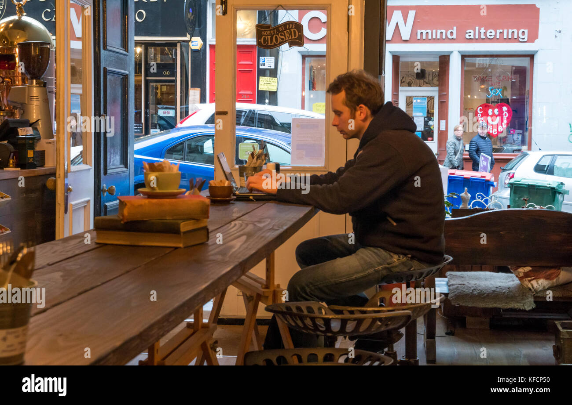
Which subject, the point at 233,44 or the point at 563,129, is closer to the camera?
the point at 233,44

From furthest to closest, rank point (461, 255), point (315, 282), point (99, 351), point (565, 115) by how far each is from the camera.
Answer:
1. point (565, 115)
2. point (461, 255)
3. point (315, 282)
4. point (99, 351)

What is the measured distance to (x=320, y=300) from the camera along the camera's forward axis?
7.65ft

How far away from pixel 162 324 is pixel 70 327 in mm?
137

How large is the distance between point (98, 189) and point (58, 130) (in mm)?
1003

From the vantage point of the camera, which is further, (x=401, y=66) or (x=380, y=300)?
(x=401, y=66)

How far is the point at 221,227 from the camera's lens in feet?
6.44

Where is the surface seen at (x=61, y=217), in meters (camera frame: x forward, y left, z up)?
(3.85, 1.42, -0.10)

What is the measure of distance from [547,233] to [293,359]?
2435 mm

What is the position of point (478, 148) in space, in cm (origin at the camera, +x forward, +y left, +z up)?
(1014, -321, 90)

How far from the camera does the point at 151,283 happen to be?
1182mm

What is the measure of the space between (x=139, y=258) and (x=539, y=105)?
35.1ft

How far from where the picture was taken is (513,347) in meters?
3.86

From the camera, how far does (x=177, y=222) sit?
1571 millimetres

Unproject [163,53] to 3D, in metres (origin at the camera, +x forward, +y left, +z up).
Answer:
(12.25, 2.46, 3.01)

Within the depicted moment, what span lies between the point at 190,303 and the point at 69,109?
10.2ft

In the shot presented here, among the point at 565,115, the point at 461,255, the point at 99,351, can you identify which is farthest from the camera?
the point at 565,115

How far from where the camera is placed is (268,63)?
4137 millimetres

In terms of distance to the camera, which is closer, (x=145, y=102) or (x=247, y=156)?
(x=247, y=156)

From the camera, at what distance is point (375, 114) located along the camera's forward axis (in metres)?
2.72

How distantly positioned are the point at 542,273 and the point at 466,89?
8.11 metres

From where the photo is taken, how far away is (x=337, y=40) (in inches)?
161

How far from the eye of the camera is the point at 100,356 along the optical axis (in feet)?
2.59
